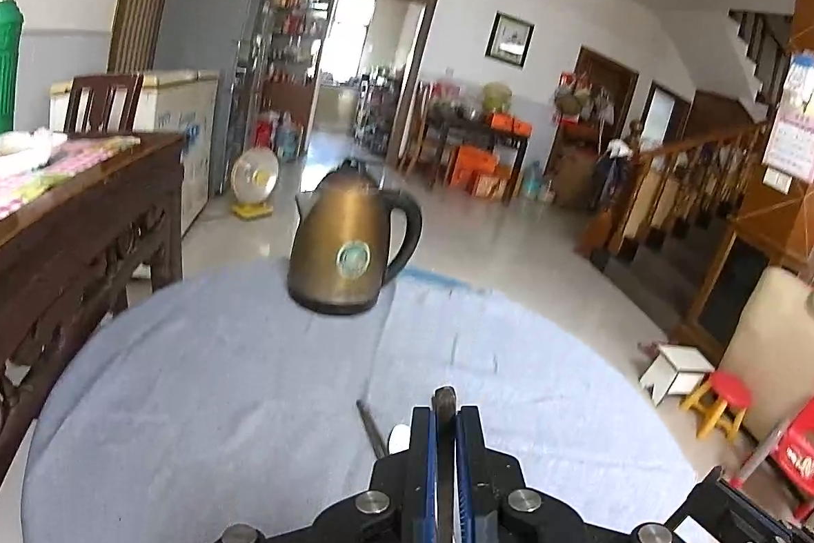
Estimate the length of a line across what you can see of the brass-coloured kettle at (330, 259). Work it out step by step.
Real size ≈ 22.2 cm
Opposite edges: (301, 305), (379, 187)
Size in pixels = √((379 − 301)² + (305 − 187)²) = 141 px
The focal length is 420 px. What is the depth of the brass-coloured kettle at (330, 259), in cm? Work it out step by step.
Distance = focal length × real size / size in pixels = 420 × 22.2 / 141 = 66.1 cm
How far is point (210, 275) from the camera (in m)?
0.660
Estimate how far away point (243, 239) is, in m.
2.164
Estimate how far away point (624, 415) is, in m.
0.604
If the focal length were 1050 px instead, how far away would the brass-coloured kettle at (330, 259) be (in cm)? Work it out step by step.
Distance = focal length × real size / size in pixels = 1050 × 22.2 / 141 = 165.3 cm
